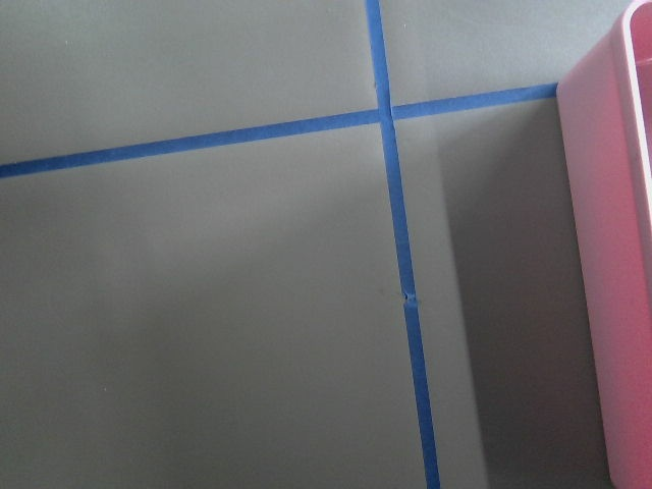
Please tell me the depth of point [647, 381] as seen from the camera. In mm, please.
about 268 mm
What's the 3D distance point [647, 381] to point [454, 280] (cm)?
about 12.9 cm
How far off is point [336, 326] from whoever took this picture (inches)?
about 13.8 in
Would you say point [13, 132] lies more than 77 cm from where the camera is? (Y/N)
N
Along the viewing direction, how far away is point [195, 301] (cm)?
about 35.6 cm
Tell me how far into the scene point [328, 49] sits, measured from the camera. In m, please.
about 0.342 m
